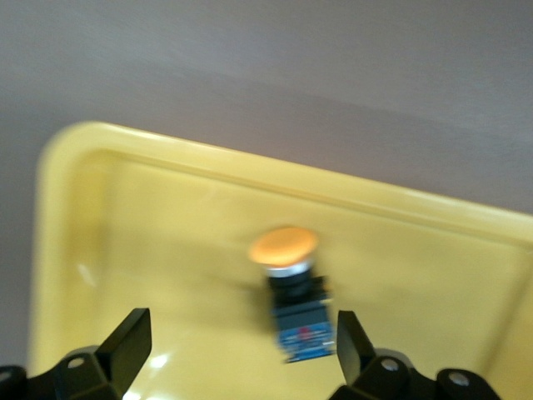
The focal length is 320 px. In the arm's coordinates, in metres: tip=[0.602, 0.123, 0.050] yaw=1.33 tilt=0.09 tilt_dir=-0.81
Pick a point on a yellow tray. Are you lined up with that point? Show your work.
Yellow tray: pixel (151, 218)
Spot straight below the gripper: (255, 275)
Error right in the image ~ -0.068 m
Error up in the image ~ 0.040 m
Image right, in the arm's axes = (cos(yaw), sin(yaw)) = (cos(1.33), sin(1.33)) = (0.238, 0.971)
Image up, in the arm's axes = (-sin(yaw), cos(yaw)) = (-0.971, 0.238)
Move = error right * image right + error up * image up = -0.068 * (0.238, 0.971) + 0.040 * (-0.971, 0.238) = (-0.055, -0.057) m
Target = tip + move = (0.602, 0.123) + (-0.055, -0.057) = (0.547, 0.066) m
Distance to move = sqrt((-0.055)**2 + (-0.057)**2) = 0.079 m
Lined up (within 0.02 m)? 0.079 >= 0.02, so no
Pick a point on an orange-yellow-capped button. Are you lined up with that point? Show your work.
Orange-yellow-capped button: pixel (281, 247)
Spot straight below the gripper: (255, 275)
Error right in the image ~ 0.018 m
Error up in the image ~ 0.024 m
Image right, in the arm's axes = (cos(yaw), sin(yaw)) = (cos(1.33), sin(1.33)) = (0.238, 0.971)
Image up, in the arm's axes = (-sin(yaw), cos(yaw)) = (-0.971, 0.238)
Move = error right * image right + error up * image up = 0.018 * (0.238, 0.971) + 0.024 * (-0.971, 0.238) = (-0.019, 0.023) m
Target = tip + move = (0.602, 0.123) + (-0.019, 0.023) = (0.583, 0.146) m
Distance to move = sqrt((-0.019)**2 + 0.023**2) = 0.030 m
Lined up (within 0.02 m)? 0.030 >= 0.02, so no
